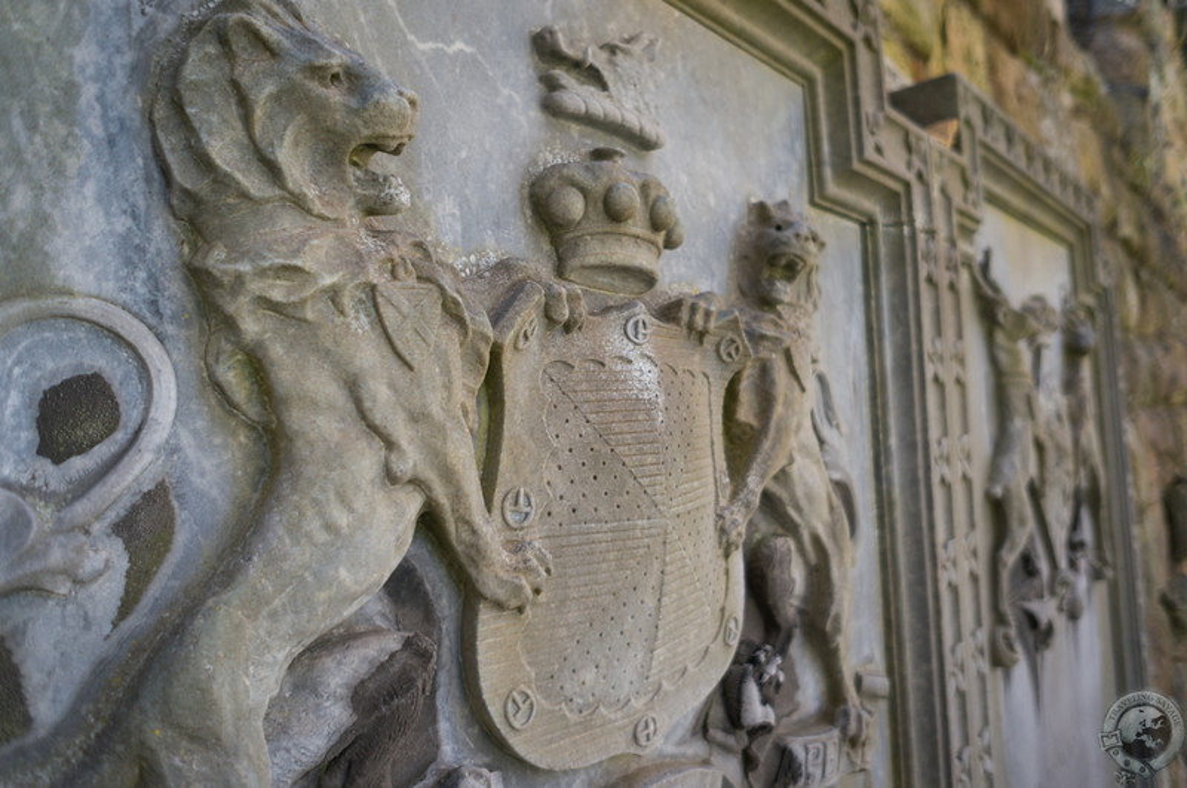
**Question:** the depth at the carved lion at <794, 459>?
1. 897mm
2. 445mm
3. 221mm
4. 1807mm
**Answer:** 4

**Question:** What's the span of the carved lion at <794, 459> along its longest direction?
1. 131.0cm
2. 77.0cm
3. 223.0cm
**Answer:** 2

